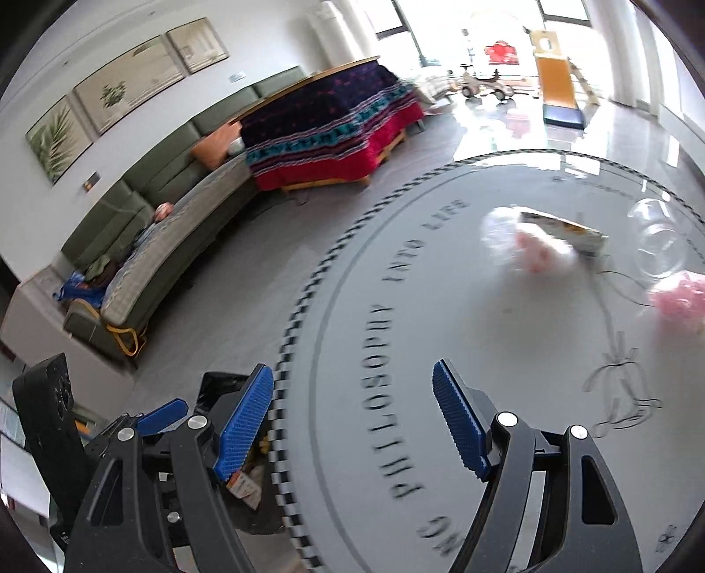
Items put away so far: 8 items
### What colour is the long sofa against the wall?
The sofa is dark green.

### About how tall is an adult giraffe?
An adult giraffe is usually about 4.3 to 5.5 metres tall.

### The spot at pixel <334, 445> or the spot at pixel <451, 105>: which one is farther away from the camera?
I think the spot at pixel <451, 105>.

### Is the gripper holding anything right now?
No, the gripper on the right is open with nothing between its fingers, and nothing can be seen held by the other one.

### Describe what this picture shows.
A wide-angle view of a bright living room shows a round table with printed lettering and a few items on it, a sofa beneath framed pictures, a cloth-covered table, children's play things near the windows, and black gripper fingers with blue pads in the foreground.

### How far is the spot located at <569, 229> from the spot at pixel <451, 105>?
Somewhere around 267.1cm.

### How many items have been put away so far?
8 items

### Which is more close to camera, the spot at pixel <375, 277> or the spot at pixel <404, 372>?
the spot at pixel <404, 372>

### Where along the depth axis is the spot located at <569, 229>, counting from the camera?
Roughly 23.7cm from the viewpoint.

